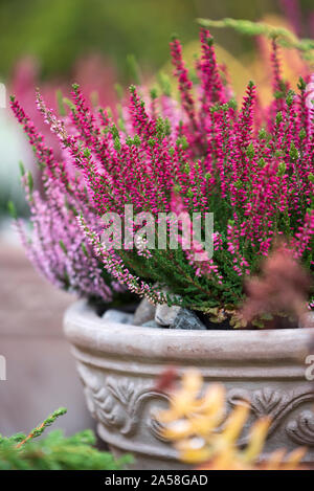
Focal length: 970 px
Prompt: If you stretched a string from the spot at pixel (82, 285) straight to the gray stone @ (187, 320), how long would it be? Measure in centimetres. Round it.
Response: about 22 cm

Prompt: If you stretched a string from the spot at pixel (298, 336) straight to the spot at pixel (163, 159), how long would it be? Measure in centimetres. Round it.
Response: about 24 cm

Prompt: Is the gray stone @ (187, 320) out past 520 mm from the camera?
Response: yes

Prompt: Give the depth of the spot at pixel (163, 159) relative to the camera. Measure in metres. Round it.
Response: about 1.06 m

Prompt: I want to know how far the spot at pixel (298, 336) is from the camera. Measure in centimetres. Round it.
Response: about 99 cm

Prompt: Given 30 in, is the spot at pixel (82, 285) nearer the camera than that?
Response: no

